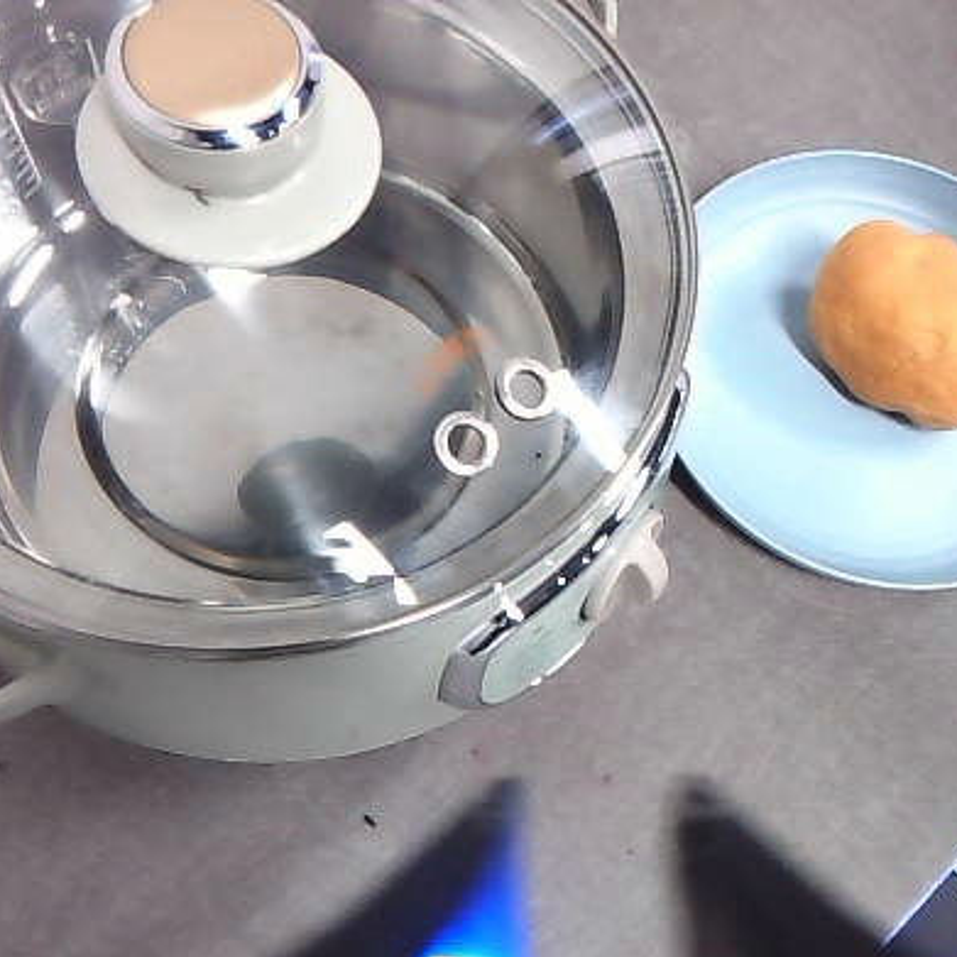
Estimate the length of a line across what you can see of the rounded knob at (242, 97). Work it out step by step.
Actual size: about 4.4 cm
Endpoints: (108, 97), (319, 97)
Size in pixels = 319 - 108 = 211 px
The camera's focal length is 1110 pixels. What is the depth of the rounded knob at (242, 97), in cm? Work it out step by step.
Depth = focal length * actual size / size in pixels = 1110 * 4.4 / 211 = 23.1 cm
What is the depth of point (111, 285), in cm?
38.4
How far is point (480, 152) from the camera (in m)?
0.361
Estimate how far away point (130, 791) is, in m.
0.379
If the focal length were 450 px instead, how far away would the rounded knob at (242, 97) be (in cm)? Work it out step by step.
Depth = focal length * actual size / size in pixels = 450 * 4.4 / 211 = 9.4 cm
